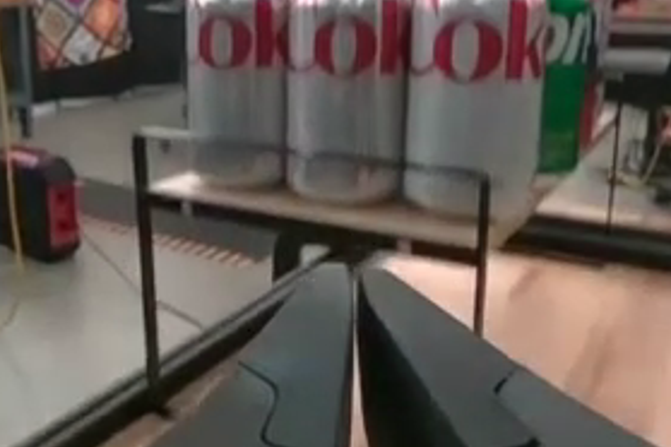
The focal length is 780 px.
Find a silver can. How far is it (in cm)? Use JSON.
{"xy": [349, 25], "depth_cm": 38.2}
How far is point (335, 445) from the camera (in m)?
0.060
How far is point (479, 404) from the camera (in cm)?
6.6
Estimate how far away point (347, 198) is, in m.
0.403
